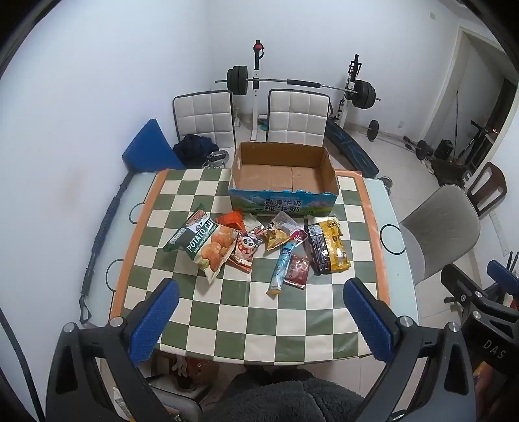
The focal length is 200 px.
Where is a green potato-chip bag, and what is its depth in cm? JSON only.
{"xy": [204, 243], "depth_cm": 48.9}
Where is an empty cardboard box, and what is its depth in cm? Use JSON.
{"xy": [282, 172], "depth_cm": 77.3}
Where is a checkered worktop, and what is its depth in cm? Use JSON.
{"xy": [259, 324], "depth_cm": 48.0}
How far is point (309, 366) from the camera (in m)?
0.93
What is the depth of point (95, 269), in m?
0.54
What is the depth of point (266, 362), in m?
0.42
